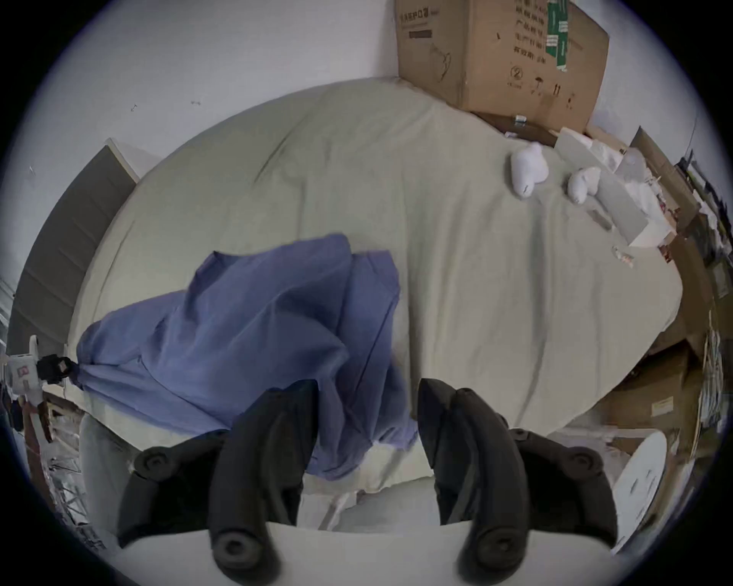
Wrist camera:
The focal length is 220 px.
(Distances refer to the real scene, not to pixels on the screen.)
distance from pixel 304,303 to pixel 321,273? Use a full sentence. The distance of pixel 304,303 from pixel 321,273 is about 3.6 cm.
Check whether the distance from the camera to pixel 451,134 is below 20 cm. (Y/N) N
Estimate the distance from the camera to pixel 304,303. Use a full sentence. In this image, the depth of pixel 304,303 is roughly 20.9 cm.
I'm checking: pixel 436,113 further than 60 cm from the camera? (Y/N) N
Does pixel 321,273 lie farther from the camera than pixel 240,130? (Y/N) N
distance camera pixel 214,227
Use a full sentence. The z-distance from the camera to pixel 214,227 is 24.4 cm.
